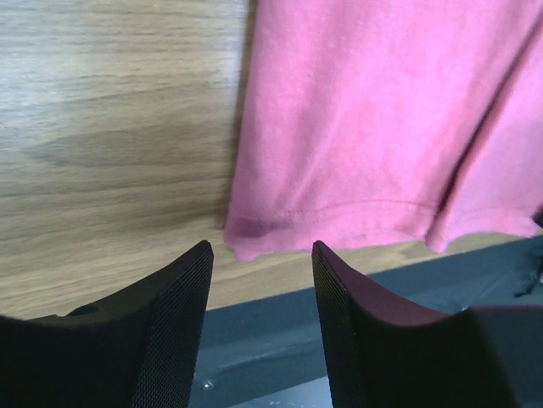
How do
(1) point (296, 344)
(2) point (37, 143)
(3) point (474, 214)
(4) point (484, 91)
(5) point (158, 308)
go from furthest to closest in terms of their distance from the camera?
(1) point (296, 344) → (3) point (474, 214) → (4) point (484, 91) → (2) point (37, 143) → (5) point (158, 308)

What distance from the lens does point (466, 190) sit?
0.208 meters

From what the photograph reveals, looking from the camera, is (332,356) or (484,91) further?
(484,91)

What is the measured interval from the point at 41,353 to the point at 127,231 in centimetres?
11.6

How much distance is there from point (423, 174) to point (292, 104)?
0.332ft

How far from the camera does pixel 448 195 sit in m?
0.213

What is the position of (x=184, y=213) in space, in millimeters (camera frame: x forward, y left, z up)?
(160, 43, -2)

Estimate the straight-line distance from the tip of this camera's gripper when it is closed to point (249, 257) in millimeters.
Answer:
33

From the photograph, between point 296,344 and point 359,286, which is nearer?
point 359,286

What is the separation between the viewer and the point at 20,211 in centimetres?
13.3

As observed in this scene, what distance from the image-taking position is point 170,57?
0.394 ft

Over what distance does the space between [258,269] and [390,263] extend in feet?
0.347

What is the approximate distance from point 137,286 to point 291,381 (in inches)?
9.76

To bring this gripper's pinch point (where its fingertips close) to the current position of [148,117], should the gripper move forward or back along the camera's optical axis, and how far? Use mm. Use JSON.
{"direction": "back", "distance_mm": 20}

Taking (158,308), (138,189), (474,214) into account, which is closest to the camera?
(158,308)

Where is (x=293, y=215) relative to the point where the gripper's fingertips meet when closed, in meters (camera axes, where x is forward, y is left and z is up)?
(0.025, -0.016, 0.013)

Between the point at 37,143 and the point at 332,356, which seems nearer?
the point at 332,356

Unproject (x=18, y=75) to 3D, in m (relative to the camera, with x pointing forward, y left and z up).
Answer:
(0.108, 0.084, 0.044)

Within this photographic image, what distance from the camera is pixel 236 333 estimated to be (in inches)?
9.19

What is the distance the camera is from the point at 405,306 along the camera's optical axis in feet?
0.249

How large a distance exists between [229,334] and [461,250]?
0.195 metres

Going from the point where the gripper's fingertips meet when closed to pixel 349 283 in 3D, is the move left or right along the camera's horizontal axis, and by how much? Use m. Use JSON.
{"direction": "right", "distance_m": 0.027}

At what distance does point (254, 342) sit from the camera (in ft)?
0.814

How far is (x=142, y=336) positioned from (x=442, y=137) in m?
0.181

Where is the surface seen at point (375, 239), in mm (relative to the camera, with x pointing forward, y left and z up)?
(211, -64, -19)

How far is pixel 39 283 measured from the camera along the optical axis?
0.507 ft

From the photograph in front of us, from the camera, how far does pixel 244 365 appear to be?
26.3 cm
